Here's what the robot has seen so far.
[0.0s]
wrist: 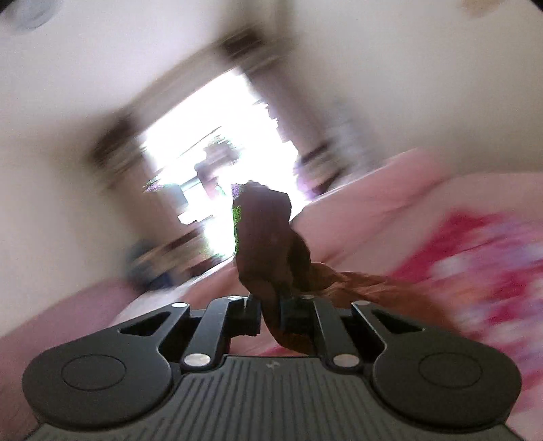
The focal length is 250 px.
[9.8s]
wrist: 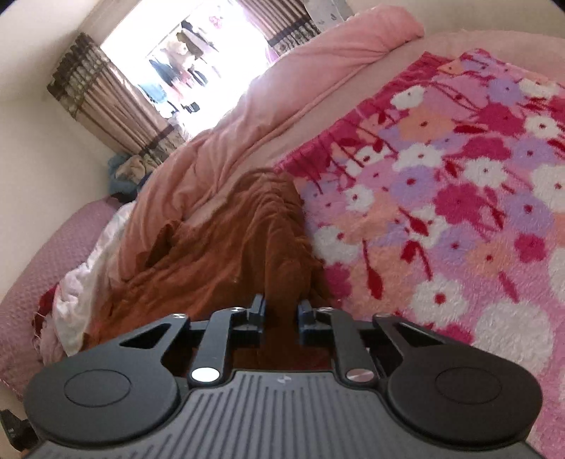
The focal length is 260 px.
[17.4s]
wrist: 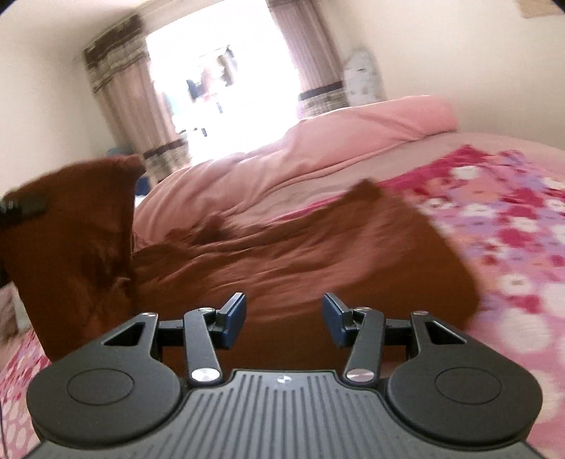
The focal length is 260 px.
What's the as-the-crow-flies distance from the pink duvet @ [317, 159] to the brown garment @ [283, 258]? 56 cm
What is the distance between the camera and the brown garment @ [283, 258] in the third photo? 28 cm
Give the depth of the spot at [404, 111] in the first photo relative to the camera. 150 cm
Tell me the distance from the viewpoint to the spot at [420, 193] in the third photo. 38 cm
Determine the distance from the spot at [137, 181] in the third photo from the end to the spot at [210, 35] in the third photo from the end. 186 cm
